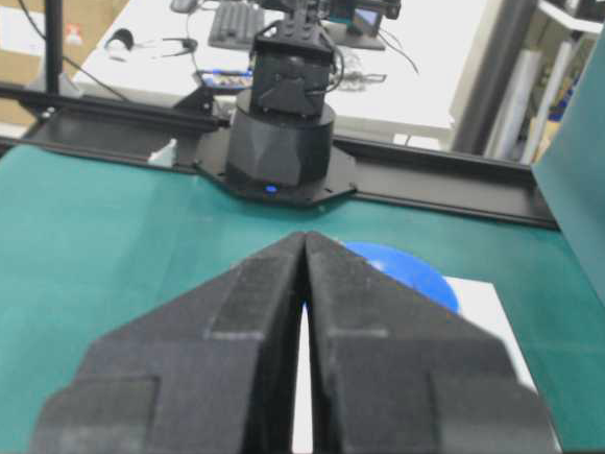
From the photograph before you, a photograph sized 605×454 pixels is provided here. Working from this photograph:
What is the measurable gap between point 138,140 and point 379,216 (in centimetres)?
30.7

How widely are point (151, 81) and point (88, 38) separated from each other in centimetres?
109.0

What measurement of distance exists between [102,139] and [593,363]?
58.4 centimetres

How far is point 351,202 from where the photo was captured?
2.474 feet

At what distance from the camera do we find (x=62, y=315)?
1.753ft

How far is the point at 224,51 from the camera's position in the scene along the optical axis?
119.0cm

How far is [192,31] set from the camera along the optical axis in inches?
49.95

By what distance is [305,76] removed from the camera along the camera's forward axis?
0.65 m

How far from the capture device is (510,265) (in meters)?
0.68

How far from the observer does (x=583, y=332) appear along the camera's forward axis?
0.60 m

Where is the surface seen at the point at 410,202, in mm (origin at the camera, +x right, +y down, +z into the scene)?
(122, -27, 764)

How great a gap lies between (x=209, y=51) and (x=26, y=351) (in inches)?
31.16

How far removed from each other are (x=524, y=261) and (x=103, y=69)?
0.70 metres

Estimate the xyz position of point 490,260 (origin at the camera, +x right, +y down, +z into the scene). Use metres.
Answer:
(0.191, 0.034, 0.686)

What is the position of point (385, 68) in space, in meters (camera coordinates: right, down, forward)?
(0.156, -0.298, 1.276)

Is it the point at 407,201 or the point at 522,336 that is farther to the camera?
the point at 407,201

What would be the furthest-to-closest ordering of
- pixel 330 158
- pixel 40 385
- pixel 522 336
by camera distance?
pixel 330 158
pixel 522 336
pixel 40 385

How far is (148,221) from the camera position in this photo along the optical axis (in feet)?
2.20

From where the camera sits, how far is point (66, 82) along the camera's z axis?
88.1 cm

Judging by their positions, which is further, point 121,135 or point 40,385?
point 121,135

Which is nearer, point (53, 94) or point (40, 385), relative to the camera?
point (40, 385)

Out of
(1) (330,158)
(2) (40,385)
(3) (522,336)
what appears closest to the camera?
(2) (40,385)

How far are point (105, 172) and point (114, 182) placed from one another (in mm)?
24
